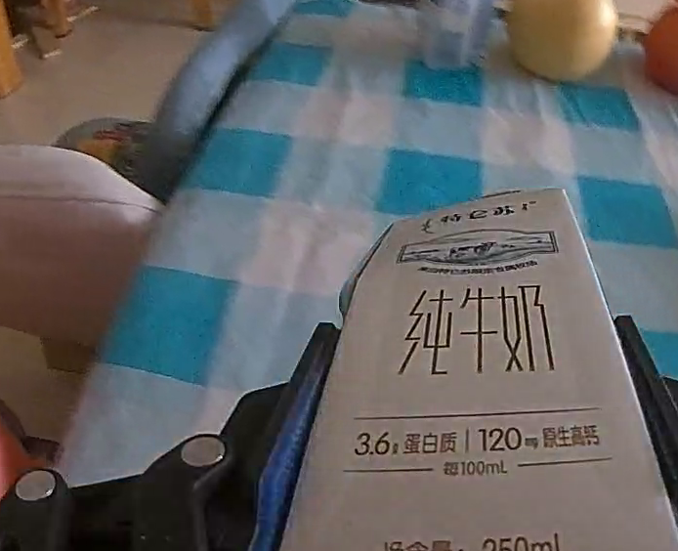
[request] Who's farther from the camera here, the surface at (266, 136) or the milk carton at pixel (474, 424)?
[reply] the surface at (266, 136)
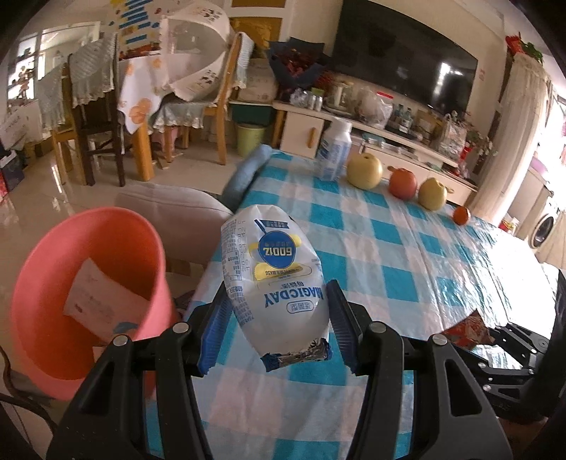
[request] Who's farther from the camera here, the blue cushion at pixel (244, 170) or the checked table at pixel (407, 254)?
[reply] the blue cushion
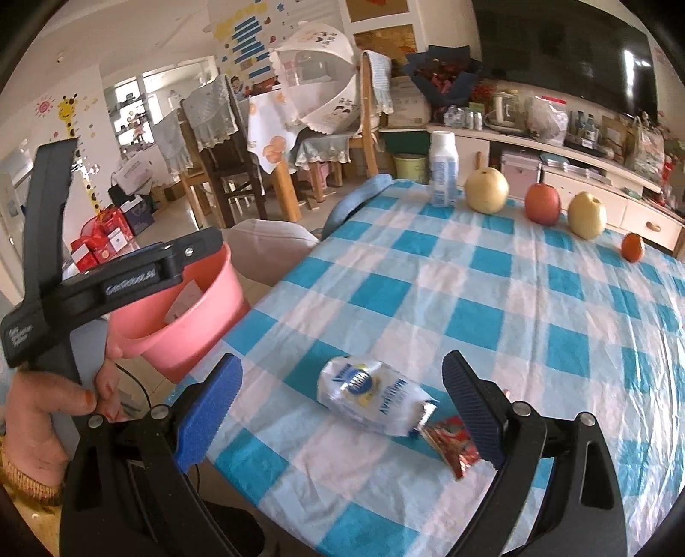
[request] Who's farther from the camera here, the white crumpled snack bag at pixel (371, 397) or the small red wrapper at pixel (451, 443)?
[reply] the white crumpled snack bag
